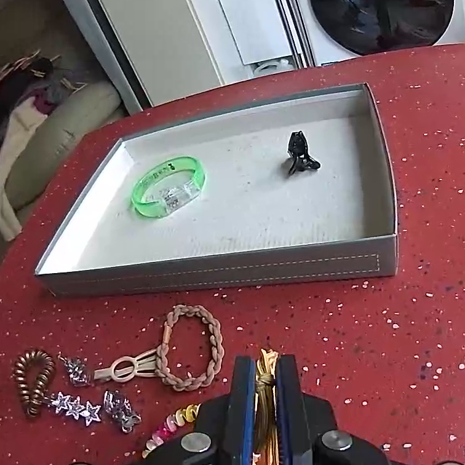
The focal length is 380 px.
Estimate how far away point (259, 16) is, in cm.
111.4
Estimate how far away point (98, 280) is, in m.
0.27
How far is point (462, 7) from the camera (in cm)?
91.1
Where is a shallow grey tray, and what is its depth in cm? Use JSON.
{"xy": [256, 226], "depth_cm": 28.3}
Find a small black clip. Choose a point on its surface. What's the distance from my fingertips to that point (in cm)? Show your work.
Where the fingertips would meet: pixel (263, 377), depth ≈ 12.9 cm
Small black clip: pixel (303, 162), depth ≈ 30.1 cm
Forward = object depth - fingertip depth = 30.1 - 12.9 = 17.2 cm
Right of the fingertips ≈ 3.4 cm
Down from the fingertips ≈ -12.7 cm
Straight-line distance = √(forward² + right² + down²) = √(17.2² + 3.4² + (-12.7)²) = 21.6 cm
